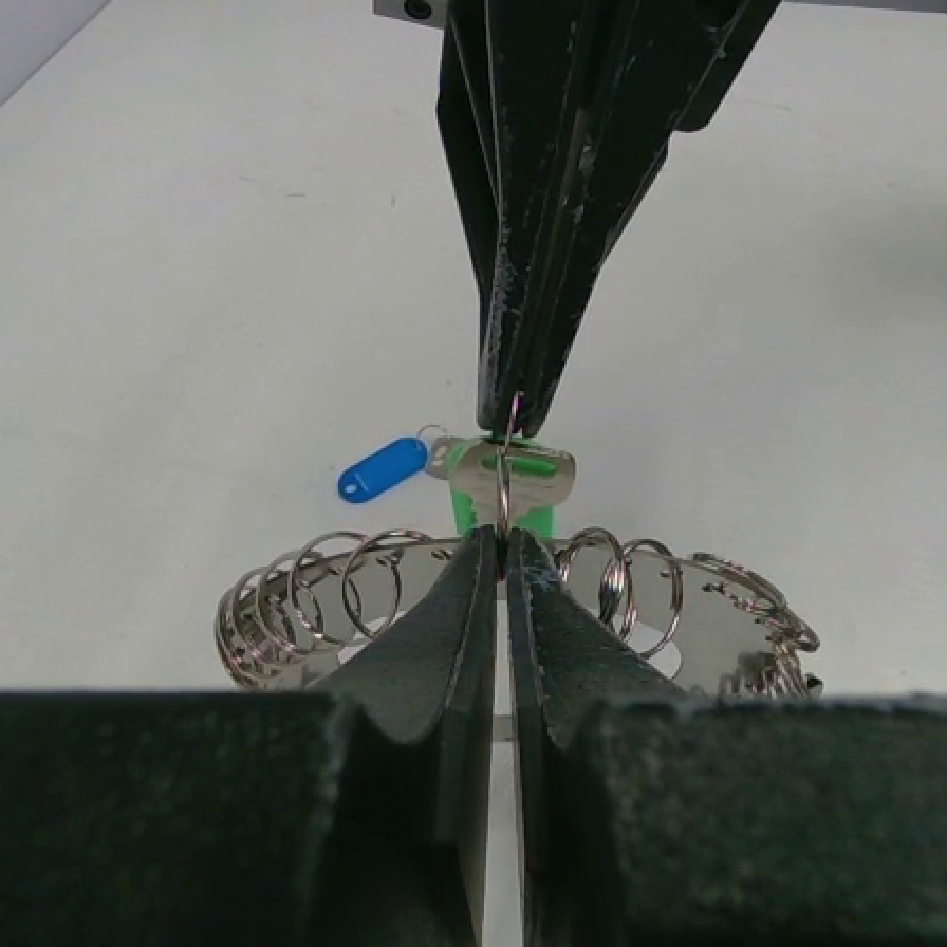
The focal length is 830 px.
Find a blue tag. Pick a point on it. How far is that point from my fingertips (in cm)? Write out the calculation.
Where the fingertips would meet: at (500, 548), depth ≈ 14.9 cm
Blue tag: at (390, 466), depth ≈ 41.7 cm
Forward = object depth - fingertip depth = 41.7 - 14.9 = 26.8 cm
Right of the fingertips ≈ -5.8 cm
Down from the fingertips ≈ -1.0 cm
Distance = √(forward² + right² + down²) = √(26.8² + (-5.8)² + (-1.0)²) = 27.4 cm
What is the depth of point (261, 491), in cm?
42.1
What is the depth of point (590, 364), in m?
0.45
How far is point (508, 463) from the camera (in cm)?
16.2
